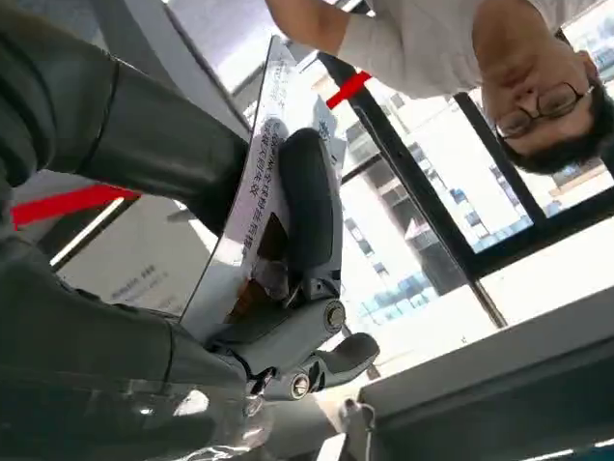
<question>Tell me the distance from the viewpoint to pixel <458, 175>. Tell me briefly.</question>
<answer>I'd say 339 centimetres.</answer>
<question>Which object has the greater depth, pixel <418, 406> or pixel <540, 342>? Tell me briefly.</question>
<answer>Pixel <418, 406>, it's more distant.</answer>
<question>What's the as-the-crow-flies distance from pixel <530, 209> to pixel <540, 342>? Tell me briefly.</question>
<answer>Just about 100 centimetres.</answer>
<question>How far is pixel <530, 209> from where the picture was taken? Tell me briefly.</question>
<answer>Depth: 319 centimetres.</answer>
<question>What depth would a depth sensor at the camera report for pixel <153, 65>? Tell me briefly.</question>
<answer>Close to 130 centimetres.</answer>
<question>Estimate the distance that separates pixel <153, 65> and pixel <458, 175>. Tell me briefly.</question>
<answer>The distance is about 270 centimetres.</answer>
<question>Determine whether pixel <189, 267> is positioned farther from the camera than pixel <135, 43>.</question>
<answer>Yes</answer>
